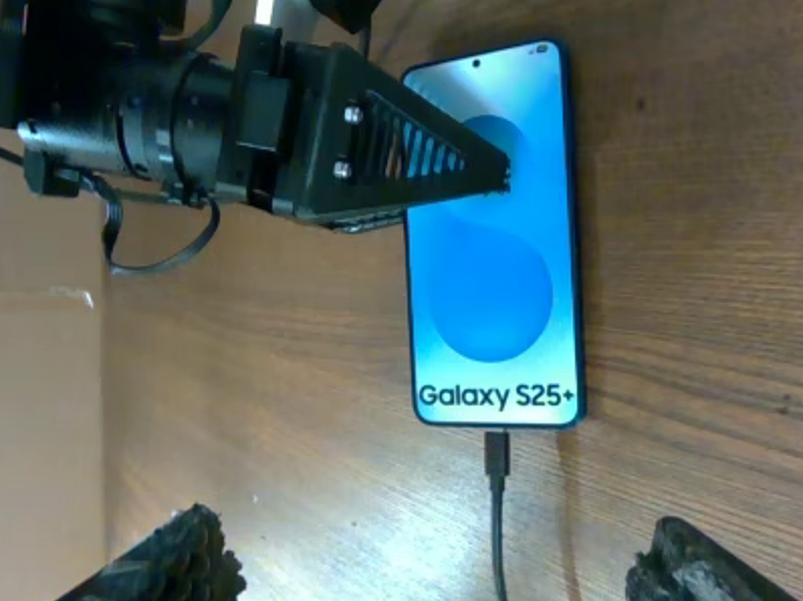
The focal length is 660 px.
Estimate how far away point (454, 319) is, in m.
0.29
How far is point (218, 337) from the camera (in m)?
0.56
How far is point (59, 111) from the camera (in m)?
0.25
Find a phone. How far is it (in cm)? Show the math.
Pixel: (493, 263)
Opposite edges: (482, 53), (500, 424)
Size in the image = sqrt((500 - 482)^2 + (424 - 53)^2) = 371 px
Physical size ≈ 15.9 cm
Depth = focal length * physical size / size in the image = 660 * 15.9 / 371 = 28.3 cm
